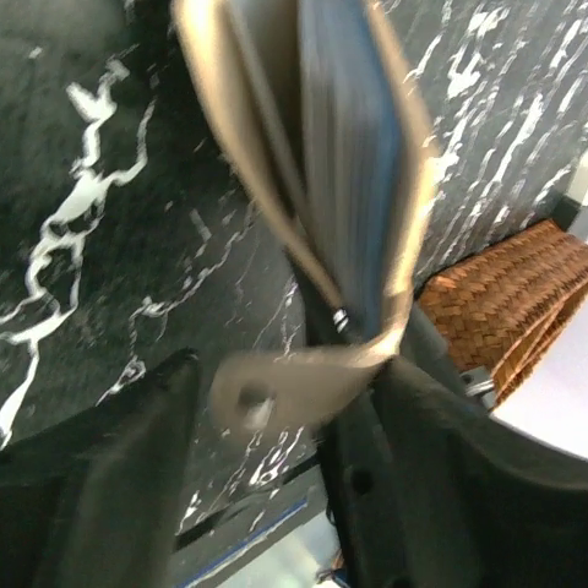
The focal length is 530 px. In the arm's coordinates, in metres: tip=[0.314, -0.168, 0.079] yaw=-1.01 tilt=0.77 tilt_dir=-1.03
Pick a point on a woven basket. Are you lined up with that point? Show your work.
Woven basket: pixel (510, 294)
Where the gripper would land if it went straight down: (157, 246)
Gap right in the picture ≈ 0.245 m
Gap up in the picture ≈ -0.188 m
Picture right, in the arm's axes = (cos(yaw), sin(yaw)) = (cos(-1.01), sin(-1.01)) = (0.532, -0.847)
Picture up, in the arm's axes = (-sin(yaw), cos(yaw)) = (0.847, 0.532)
Move = gap right × picture right + gap up × picture up = 0.245 × (0.532, -0.847) + (-0.188) × (0.847, 0.532) = (-0.029, -0.308) m
Target = tip + move = (0.314, -0.168) + (-0.029, -0.308) = (0.285, -0.476) m
Distance to move = √((-0.029)² + (-0.308)²) = 0.309 m
Lined up (within 0.02 m)? 0.309 ≥ 0.02, so no
